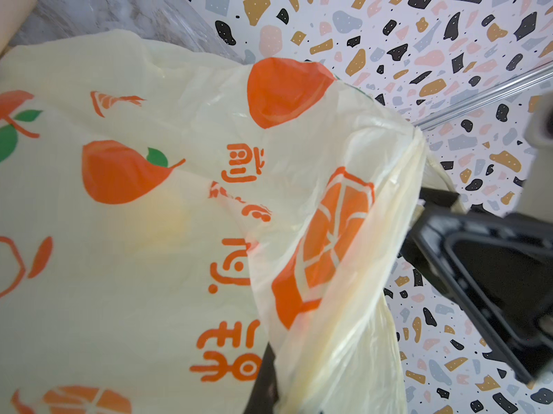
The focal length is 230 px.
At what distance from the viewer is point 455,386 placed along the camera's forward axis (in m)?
0.588

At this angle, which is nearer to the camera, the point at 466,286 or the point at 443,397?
the point at 466,286

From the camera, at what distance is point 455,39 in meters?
0.514

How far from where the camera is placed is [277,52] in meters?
0.510

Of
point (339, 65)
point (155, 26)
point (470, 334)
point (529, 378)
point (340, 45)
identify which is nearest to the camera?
point (529, 378)

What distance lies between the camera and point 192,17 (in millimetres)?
402

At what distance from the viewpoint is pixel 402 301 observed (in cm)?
69.6

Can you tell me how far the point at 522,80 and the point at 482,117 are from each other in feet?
0.352

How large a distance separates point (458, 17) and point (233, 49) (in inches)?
18.27

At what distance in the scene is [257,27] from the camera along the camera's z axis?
464 mm

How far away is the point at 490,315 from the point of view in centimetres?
9.6

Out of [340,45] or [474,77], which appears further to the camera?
[474,77]

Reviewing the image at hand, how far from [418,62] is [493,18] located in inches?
5.54

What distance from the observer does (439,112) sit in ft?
2.351

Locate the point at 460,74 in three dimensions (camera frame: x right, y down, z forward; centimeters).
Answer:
(48.0, -32.2, 59.8)

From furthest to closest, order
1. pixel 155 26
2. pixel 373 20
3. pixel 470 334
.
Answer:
pixel 470 334, pixel 373 20, pixel 155 26

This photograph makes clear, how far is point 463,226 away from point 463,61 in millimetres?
697

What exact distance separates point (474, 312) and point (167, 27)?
0.448m

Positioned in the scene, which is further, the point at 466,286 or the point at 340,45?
the point at 340,45

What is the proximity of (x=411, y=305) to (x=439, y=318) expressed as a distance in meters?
0.074

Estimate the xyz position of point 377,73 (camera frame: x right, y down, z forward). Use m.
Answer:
(0.250, -0.307, 0.577)

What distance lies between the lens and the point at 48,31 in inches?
9.04

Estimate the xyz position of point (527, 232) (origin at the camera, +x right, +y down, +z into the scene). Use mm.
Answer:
(102, 9, 89)
